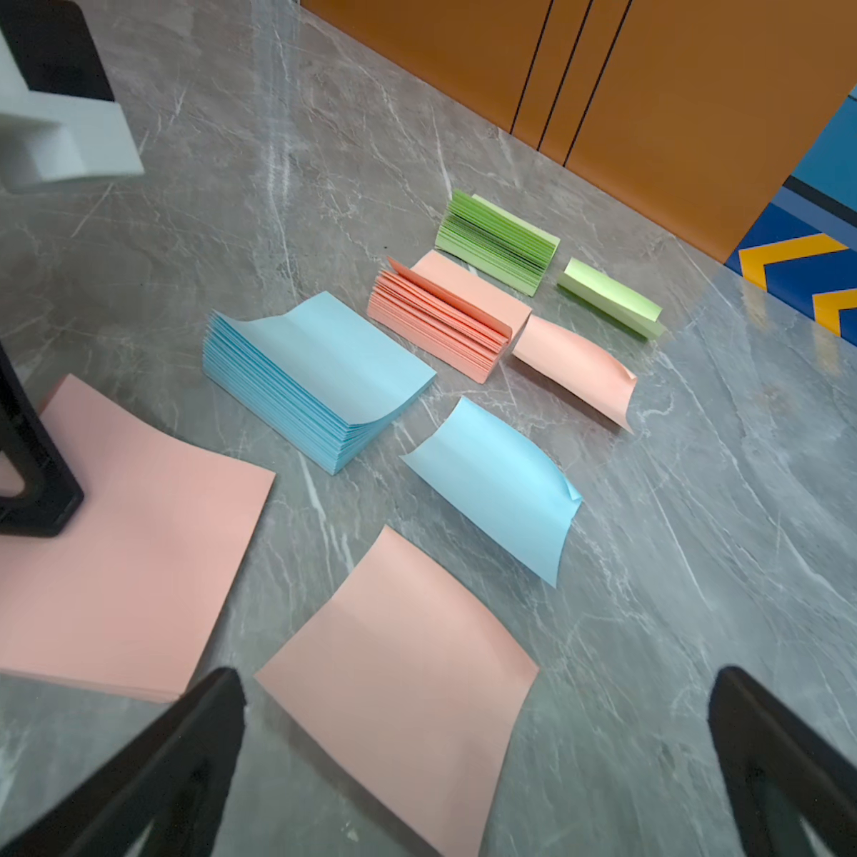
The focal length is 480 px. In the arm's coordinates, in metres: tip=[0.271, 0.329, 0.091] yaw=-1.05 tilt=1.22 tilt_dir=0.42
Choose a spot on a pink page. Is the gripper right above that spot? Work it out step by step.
Pink page: pixel (399, 668)
Where the gripper would land: (410, 766)
Gap right in the picture ~ -0.007 m
Gap up in the picture ~ 0.026 m
Picture right, in the arm's axes = (cos(yaw), sin(yaw)) = (cos(-1.05), sin(-1.05)) = (0.498, -0.867)
Picture up, in the arm's axes = (-sin(yaw), cos(yaw)) = (0.867, 0.498)
Move = gap right * picture right + gap up * picture up = -0.007 * (0.498, -0.867) + 0.026 * (0.867, 0.498) = (0.019, 0.019) m
New position = tip + move = (0.271, 0.329) + (0.019, 0.019) = (0.290, 0.348) m
Distance to move = sqrt(0.019**2 + 0.019**2) = 0.027 m
Lined up (within 0.02 m)? 0.027 >= 0.02, so no
